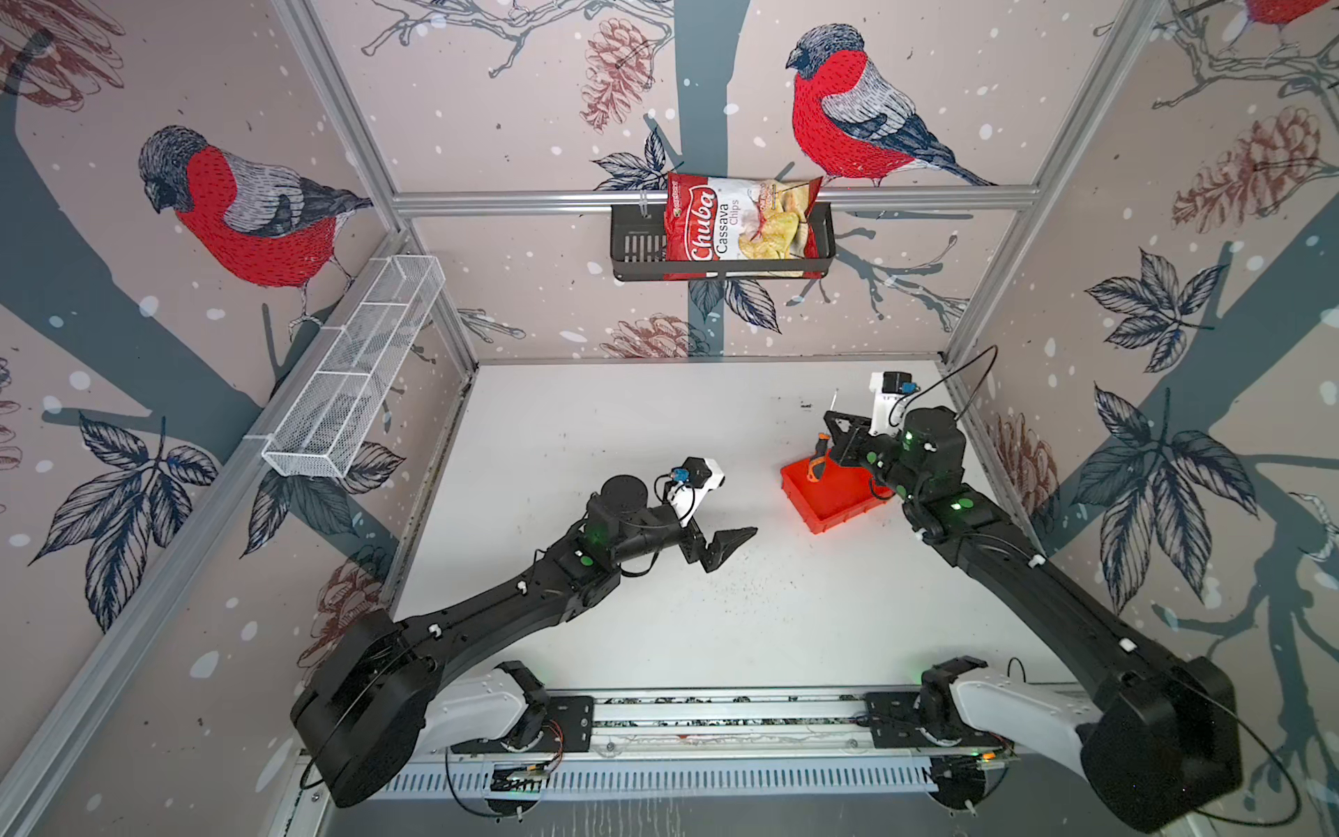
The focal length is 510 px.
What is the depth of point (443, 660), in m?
0.444
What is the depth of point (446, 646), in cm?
45.5
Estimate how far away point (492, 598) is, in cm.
52.4
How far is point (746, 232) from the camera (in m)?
0.895
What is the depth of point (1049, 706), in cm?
52.1
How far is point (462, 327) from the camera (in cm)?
119.6
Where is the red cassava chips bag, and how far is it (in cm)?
(735, 224), 89.0 cm
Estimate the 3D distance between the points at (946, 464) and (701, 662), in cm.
49.3
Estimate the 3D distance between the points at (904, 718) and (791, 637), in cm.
19.1
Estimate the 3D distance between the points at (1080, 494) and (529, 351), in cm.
116.6
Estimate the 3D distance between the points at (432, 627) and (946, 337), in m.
1.208
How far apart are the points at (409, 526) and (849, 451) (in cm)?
85.9
